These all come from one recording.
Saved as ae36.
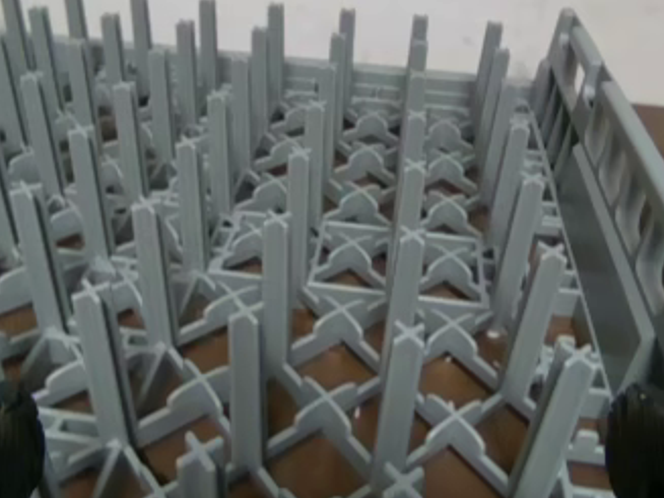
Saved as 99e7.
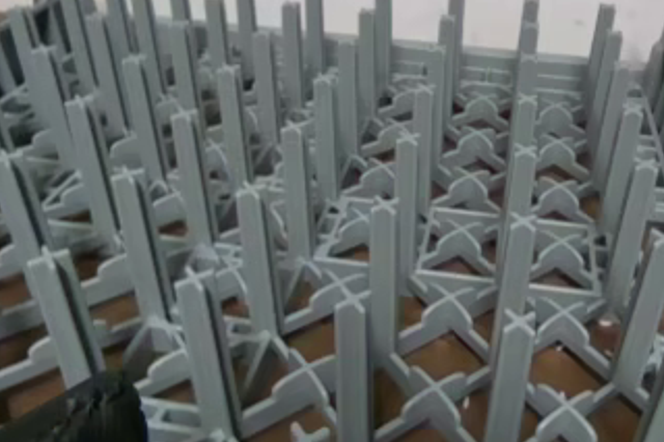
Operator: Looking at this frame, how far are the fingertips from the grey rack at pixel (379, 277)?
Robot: The gap is 7.0 inches.
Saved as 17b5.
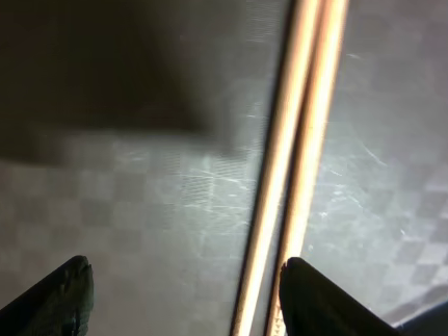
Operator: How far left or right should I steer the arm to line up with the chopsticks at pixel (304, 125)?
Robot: About 1.7 inches right, I think.
